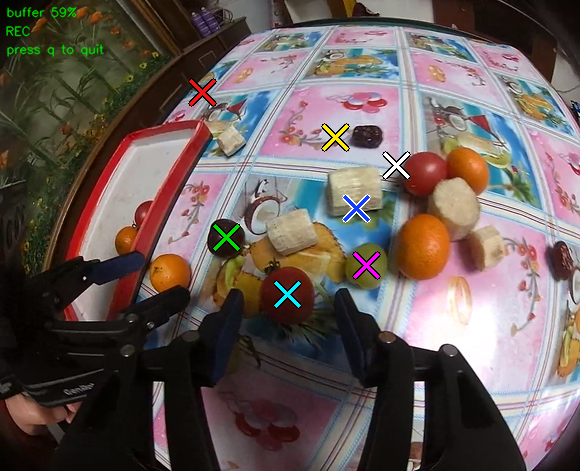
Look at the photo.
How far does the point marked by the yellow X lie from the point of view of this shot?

176 millimetres

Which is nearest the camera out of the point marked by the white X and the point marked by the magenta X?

the point marked by the magenta X

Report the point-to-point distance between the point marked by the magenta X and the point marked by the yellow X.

121 millimetres

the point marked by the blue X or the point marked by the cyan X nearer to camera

the point marked by the cyan X

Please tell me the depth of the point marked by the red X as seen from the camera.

304 millimetres

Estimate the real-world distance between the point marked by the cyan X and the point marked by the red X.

372 millimetres

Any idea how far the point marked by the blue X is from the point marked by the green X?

87 millimetres

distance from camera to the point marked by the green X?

146 millimetres

